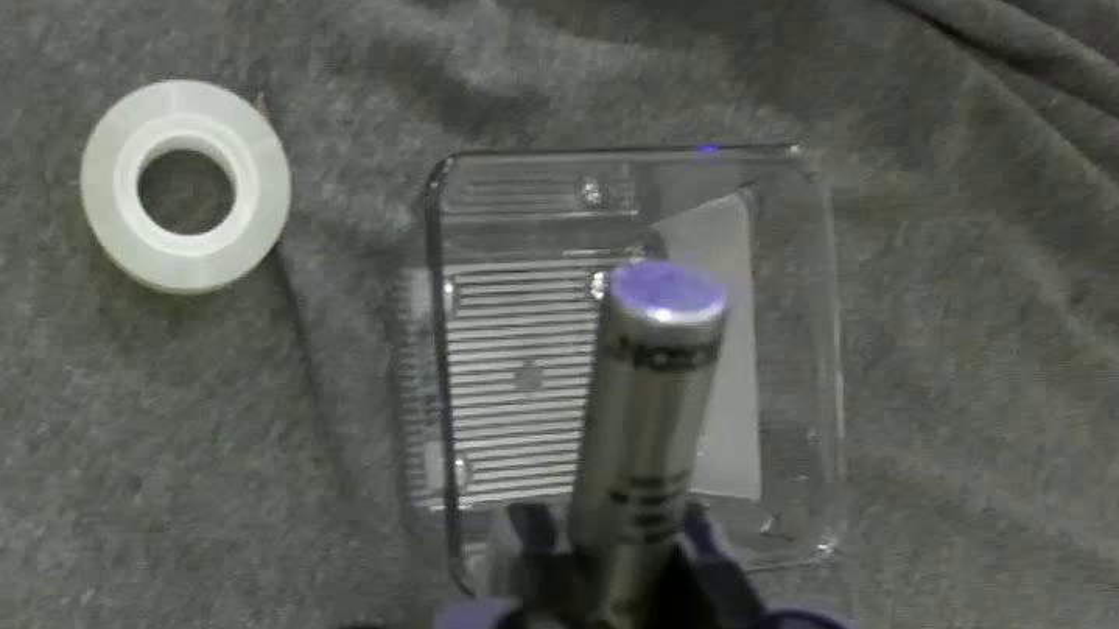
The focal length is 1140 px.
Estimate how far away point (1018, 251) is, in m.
0.38
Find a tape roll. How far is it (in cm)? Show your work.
Location: (171, 117)
Opposite edges: (109, 109), (259, 259)
Apparent size = sqrt((259 - 109)**2 + (259 - 109)**2) = 212 px
Real size ~ 5.3 cm
Distance from the camera = focal length * real size / apparent size = 1140 * 5.3 / 212 = 28.5 cm
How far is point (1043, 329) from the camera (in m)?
0.38
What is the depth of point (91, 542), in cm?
31.0
